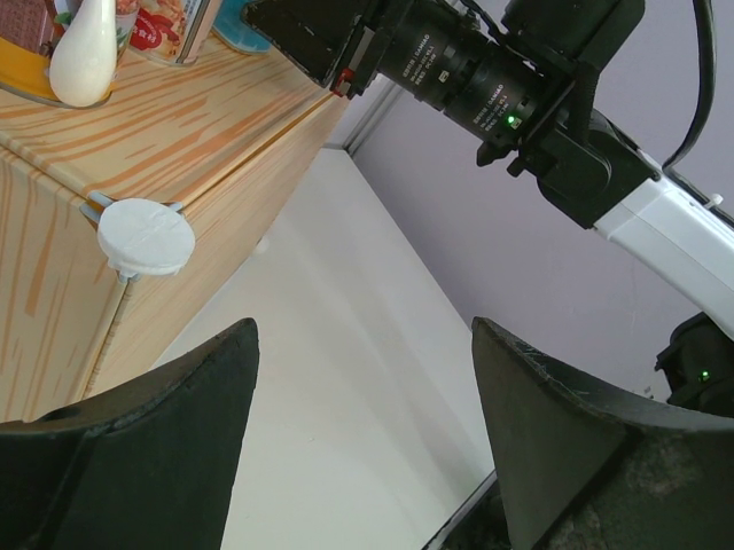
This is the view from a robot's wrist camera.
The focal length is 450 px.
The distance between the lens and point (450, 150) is 0.94 m.
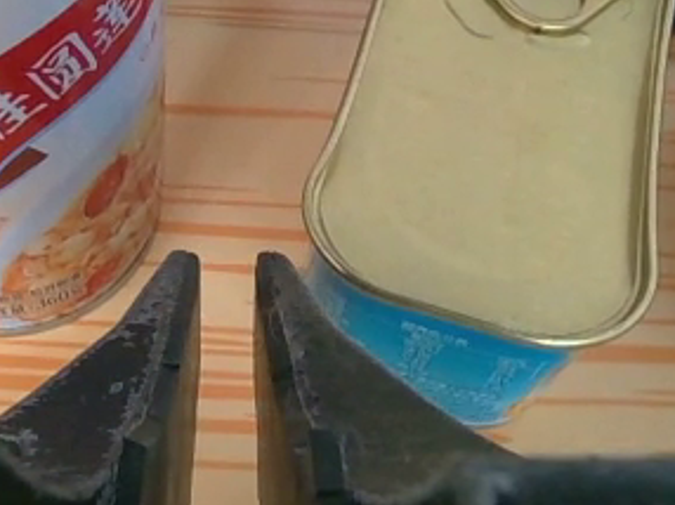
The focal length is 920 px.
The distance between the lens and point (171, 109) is 0.21 m.
